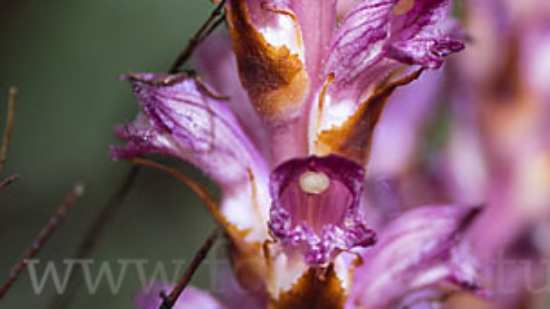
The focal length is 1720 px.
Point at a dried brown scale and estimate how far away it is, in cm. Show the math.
Position in the image: (265, 65)
Endpoints: (228, 2), (292, 111)
Size in the image = √((292 − 228)² + (111 − 2)²) = 126 px
Physical size ≈ 1.0 cm
Depth = focal length × physical size / size in the image = 1720 × 1.0 / 126 = 13.7 cm
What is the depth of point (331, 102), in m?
0.141
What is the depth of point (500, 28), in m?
0.225
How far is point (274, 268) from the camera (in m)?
0.143
